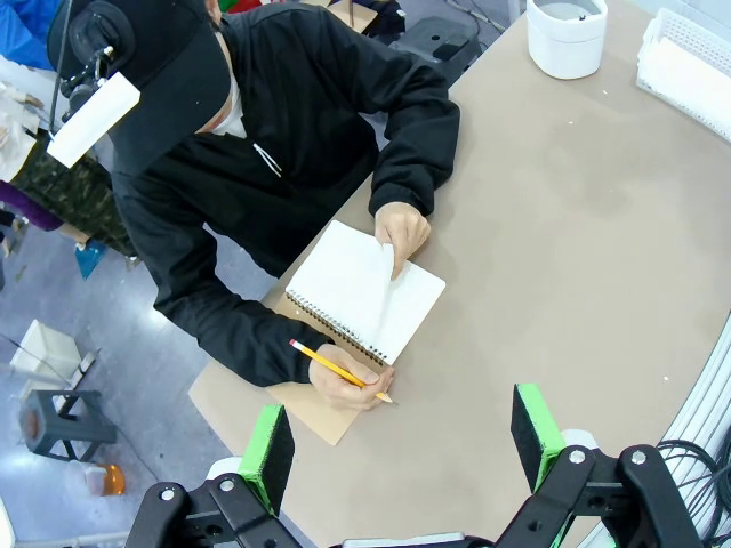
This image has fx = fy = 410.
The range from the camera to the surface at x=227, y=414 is 615 mm.
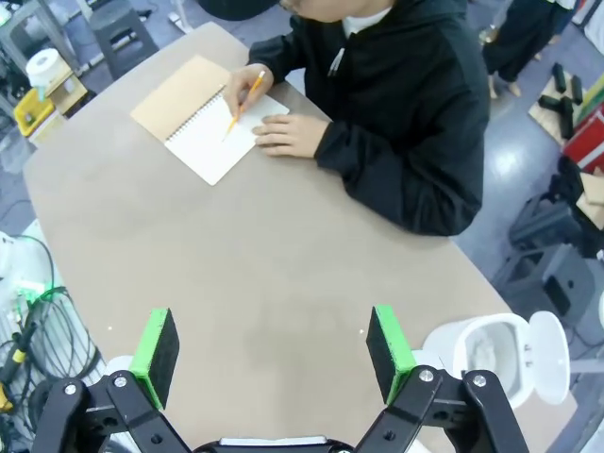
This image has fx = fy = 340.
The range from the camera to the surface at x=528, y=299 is 1089 mm.
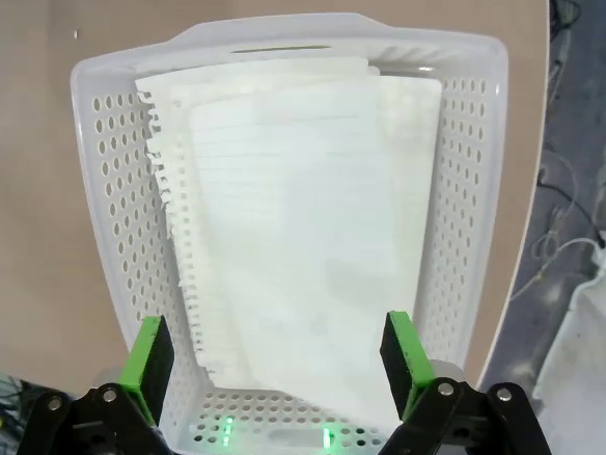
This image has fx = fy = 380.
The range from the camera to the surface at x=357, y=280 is 271 mm.
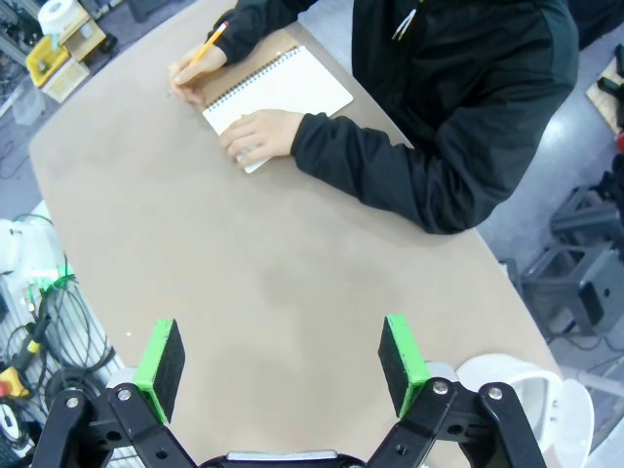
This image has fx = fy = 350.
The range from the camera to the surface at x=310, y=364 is 507 mm.
